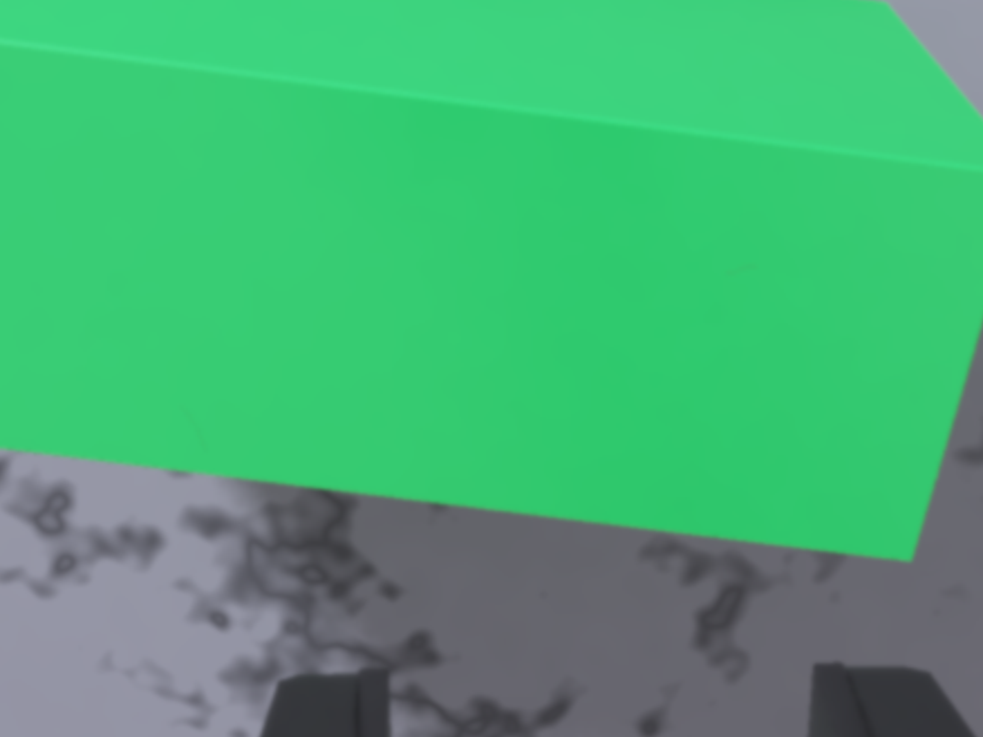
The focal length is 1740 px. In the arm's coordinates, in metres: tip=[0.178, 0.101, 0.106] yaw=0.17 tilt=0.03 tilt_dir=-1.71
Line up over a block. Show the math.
Block: at (471, 229)
Going straight down, the gripper lands at: (550, 330)
Offset right in the picture ≈ -0.007 m
Offset up in the picture ≈ 0.010 m
Picture right, in the arm's axes = (cos(yaw), sin(yaw)) = (cos(0.17), sin(0.17)) = (0.986, 0.169)
Picture up, in the arm's axes = (-sin(yaw), cos(yaw)) = (-0.169, 0.986)
Move = offset right · picture right + offset up · picture up = -0.007 · (0.986, 0.169) + 0.010 · (-0.169, 0.986) = (-0.009, 0.009) m
Goal = tip + move = (0.178, 0.101) + (-0.009, 0.009) = (0.169, 0.110) m
Length of the move = √((-0.009)² + 0.009²) = 0.013 m
Already lined up (within 0.02 m)? 0.013 < 0.02, so yes
